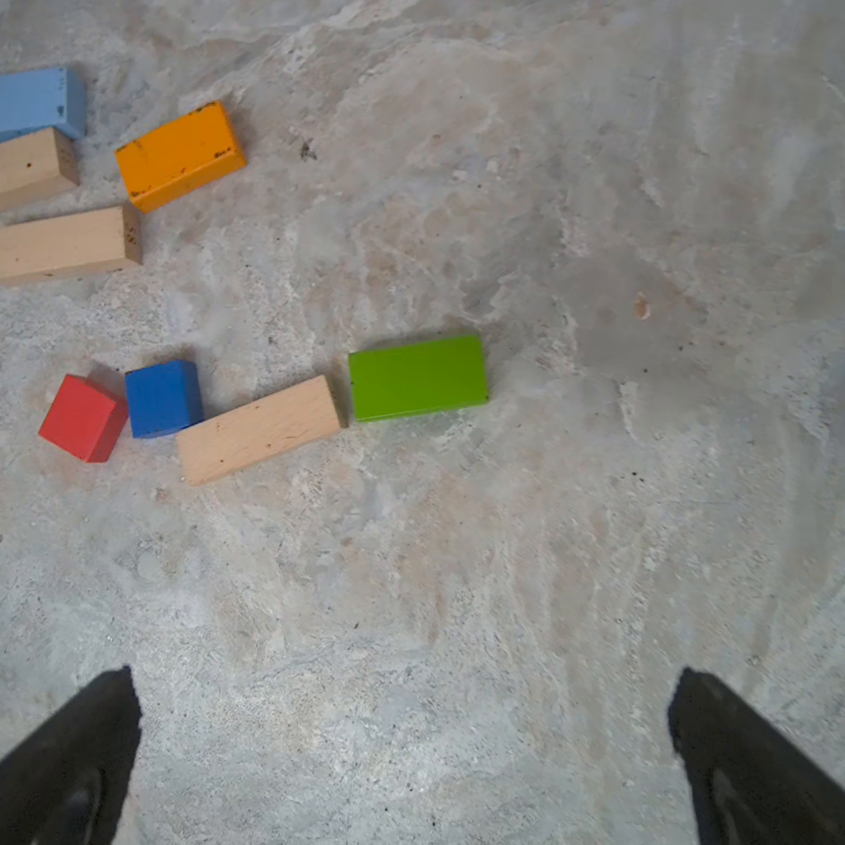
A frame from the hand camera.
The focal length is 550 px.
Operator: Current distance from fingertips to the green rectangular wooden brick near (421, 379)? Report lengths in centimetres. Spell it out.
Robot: sixteen centimetres
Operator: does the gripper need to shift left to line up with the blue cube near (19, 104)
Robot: yes
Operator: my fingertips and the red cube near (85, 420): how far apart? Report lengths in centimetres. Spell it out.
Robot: twenty-three centimetres
